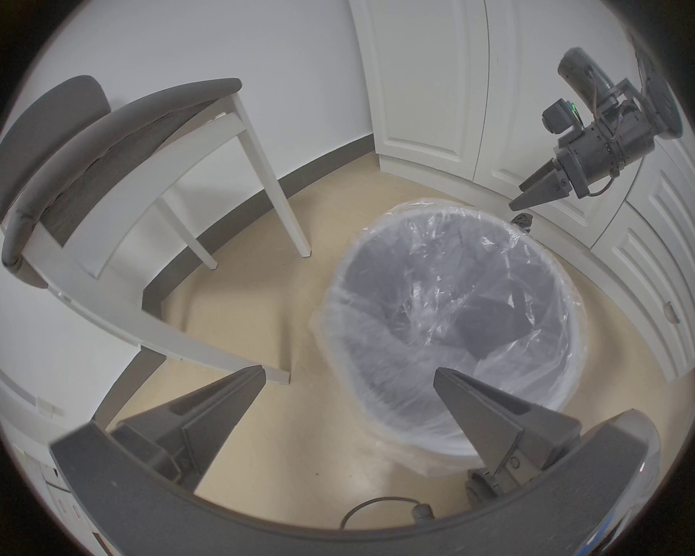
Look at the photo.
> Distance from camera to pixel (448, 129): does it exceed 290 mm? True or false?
true
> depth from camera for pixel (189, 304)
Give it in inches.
20.5 in
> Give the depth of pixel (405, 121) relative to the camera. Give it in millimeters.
480 mm
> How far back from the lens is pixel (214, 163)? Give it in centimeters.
48.1 cm
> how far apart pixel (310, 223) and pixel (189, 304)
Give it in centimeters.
50.8 cm
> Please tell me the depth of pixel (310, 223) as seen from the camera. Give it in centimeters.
61.6 cm
